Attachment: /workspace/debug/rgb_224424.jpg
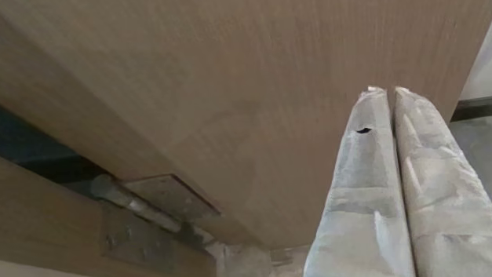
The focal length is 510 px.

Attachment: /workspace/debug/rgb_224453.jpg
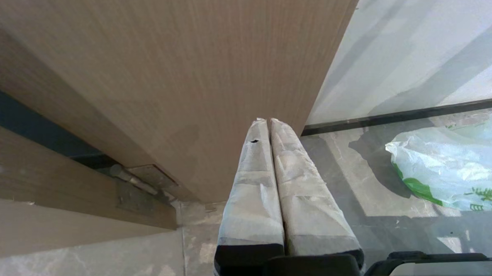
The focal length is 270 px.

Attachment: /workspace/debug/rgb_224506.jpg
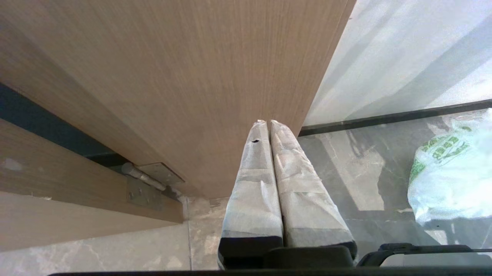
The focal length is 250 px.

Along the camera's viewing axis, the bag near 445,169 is 54.8 centimetres out.
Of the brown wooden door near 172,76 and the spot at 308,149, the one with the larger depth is the spot at 308,149.
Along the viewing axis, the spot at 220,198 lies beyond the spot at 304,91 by 46.3 centimetres.
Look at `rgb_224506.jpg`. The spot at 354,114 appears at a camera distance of 70.9 centimetres.
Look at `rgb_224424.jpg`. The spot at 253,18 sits 19.8 centimetres from the camera.
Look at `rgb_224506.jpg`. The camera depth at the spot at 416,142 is 74.8 centimetres.
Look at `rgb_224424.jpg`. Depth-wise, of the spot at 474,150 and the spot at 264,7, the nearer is the spot at 264,7.
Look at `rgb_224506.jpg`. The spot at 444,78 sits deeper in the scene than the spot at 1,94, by 38.5 centimetres.
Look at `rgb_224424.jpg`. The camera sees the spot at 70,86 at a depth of 25.7 centimetres.
